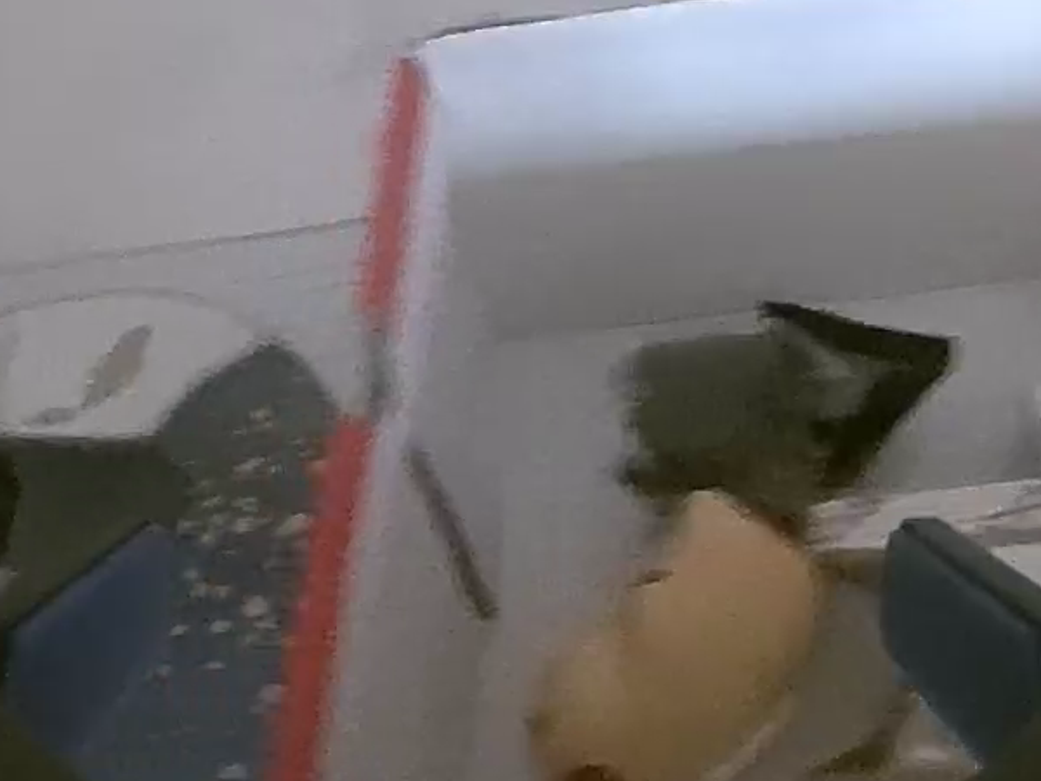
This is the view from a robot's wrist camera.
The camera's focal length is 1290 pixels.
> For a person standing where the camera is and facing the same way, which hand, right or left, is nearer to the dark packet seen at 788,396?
Right.
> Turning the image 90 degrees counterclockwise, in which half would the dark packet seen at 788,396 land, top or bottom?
Top.
